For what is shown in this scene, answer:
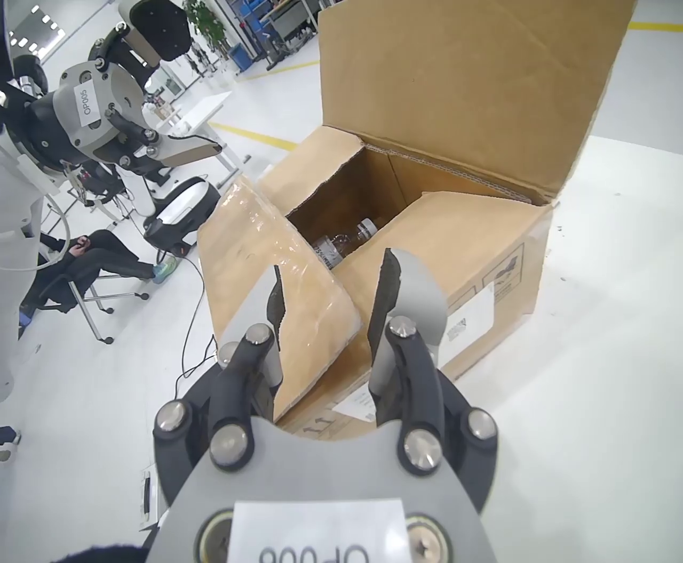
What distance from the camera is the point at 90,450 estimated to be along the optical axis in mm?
1437

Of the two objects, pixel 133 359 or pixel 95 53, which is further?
pixel 133 359

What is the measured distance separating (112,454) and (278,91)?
157.63 inches

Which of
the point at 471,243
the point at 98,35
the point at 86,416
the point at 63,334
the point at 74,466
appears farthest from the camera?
the point at 98,35

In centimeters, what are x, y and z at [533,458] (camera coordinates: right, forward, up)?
(16.7, 19.5, -15.2)

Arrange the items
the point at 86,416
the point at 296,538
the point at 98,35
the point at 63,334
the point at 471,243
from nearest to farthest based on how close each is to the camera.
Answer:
the point at 296,538 → the point at 471,243 → the point at 86,416 → the point at 63,334 → the point at 98,35

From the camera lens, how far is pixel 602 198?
0.259m

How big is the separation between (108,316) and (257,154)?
2.079 metres

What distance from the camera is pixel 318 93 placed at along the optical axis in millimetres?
2586

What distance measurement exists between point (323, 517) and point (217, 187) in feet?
9.704

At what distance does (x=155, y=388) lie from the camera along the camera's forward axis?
4.791ft

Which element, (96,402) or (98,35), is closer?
(96,402)

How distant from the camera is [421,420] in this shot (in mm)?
61

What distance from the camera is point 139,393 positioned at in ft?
4.944

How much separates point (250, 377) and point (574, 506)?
270mm

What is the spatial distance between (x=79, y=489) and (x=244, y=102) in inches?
187.92

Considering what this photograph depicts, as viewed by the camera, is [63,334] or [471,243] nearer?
[471,243]

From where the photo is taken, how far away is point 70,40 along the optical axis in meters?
4.171

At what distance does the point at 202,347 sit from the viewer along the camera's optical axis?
1.444 m

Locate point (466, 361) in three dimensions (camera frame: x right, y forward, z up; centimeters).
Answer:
(12.4, 23.1, -8.1)

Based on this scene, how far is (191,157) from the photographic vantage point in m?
0.199

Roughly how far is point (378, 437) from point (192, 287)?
6.708 ft

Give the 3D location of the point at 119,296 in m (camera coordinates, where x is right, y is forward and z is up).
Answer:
(-1.913, 2.262, -0.203)
